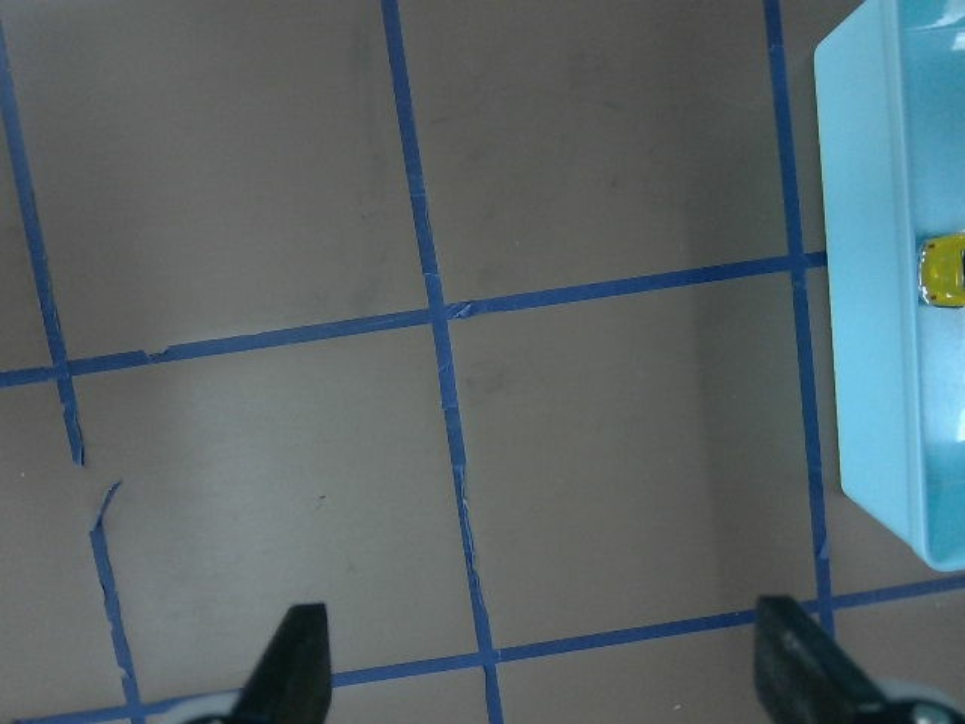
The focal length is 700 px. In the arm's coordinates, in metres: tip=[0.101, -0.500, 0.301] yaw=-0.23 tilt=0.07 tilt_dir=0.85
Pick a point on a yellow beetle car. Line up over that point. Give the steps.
Yellow beetle car: pixel (944, 272)
Going straight down, the gripper lands at: (491, 425)
Error right in the picture ≈ 0.282 m
Error up in the picture ≈ 0.094 m
Picture right, in the arm's axes = (cos(yaw), sin(yaw)) = (cos(-0.23), sin(-0.23)) = (0.974, -0.228)
Picture up, in the arm's axes = (-sin(yaw), cos(yaw)) = (0.228, 0.974)
Move = error right × picture right + error up × picture up = 0.282 × (0.974, -0.228) + 0.094 × (0.228, 0.974) = (0.296, 0.027) m
New position = tip + move = (0.101, -0.500) + (0.296, 0.027) = (0.397, -0.473) m
Distance to move = √(0.296² + 0.027²) = 0.297 m
Lined up before the move (within 0.02 m)? 0.297 ≥ 0.02, so no
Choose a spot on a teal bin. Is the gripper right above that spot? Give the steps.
Teal bin: pixel (863, 302)
Going straight down, the gripper lands at: (491, 425)
Error right in the picture ≈ 0.220 m
Error up in the picture ≈ 0.075 m
Picture right, in the arm's axes = (cos(yaw), sin(yaw)) = (cos(-0.23), sin(-0.23)) = (0.974, -0.228)
Picture up, in the arm's axes = (-sin(yaw), cos(yaw)) = (0.228, 0.974)
Move = error right × picture right + error up × picture up = 0.220 × (0.974, -0.228) + 0.075 × (0.228, 0.974) = (0.231, 0.023) m
New position = tip + move = (0.101, -0.500) + (0.231, 0.023) = (0.332, -0.477) m
Distance to move = √(0.231² + 0.023²) = 0.232 m
Lined up (within 0.02 m)? 0.232 ≥ 0.02, so no
